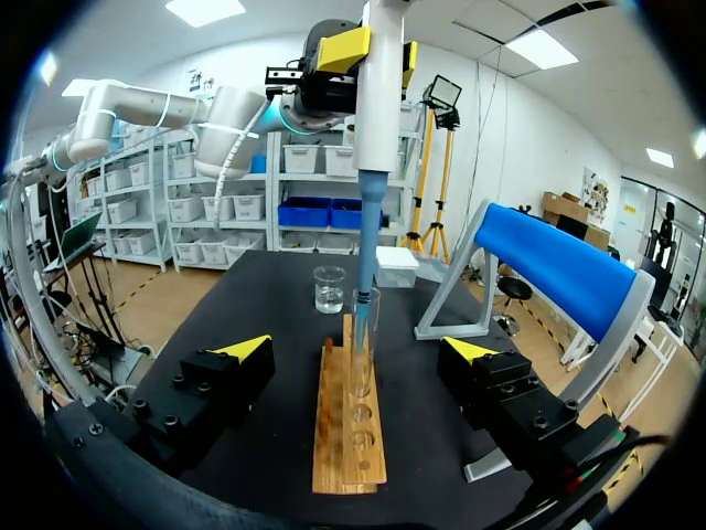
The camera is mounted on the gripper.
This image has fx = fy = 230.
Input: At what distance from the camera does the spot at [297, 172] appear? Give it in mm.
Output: about 1744 mm
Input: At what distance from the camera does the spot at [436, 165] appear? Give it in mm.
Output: about 2192 mm
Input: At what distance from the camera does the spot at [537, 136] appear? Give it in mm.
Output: about 2083 mm
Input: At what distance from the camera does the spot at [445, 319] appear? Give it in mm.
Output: about 475 mm
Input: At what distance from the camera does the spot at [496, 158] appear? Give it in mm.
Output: about 2219 mm
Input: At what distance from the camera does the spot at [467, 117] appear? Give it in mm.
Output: about 2015 mm
